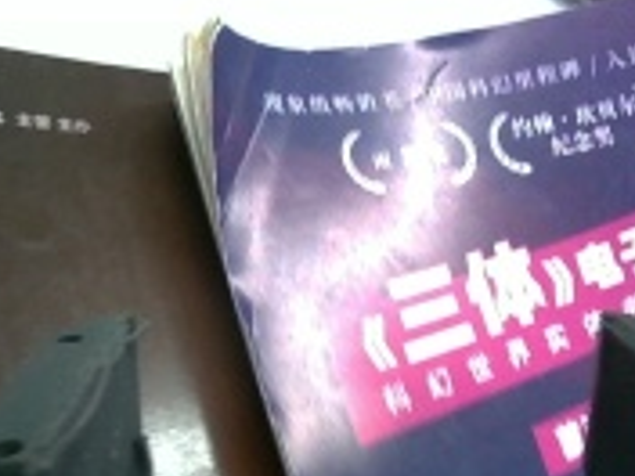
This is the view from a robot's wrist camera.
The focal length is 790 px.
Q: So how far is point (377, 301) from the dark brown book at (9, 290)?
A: 6.3 centimeters
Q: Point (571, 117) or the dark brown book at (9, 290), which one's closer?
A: the dark brown book at (9, 290)
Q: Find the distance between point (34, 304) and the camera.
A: 12.4 centimeters
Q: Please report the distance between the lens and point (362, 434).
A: 13.4 centimeters
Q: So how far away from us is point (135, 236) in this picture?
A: 14.2 centimeters
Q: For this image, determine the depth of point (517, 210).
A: 15.5 centimeters
